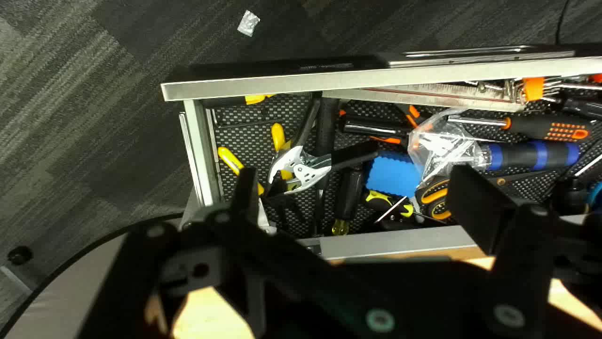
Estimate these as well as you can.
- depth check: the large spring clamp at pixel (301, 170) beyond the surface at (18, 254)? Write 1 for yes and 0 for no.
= 0
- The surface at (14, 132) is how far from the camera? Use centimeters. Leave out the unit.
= 121
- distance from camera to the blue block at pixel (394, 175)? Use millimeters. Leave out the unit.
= 441
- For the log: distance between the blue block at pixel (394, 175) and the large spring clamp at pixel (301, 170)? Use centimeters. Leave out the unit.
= 12
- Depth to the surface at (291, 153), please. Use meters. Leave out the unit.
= 0.42
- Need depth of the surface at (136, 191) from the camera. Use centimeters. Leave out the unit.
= 134
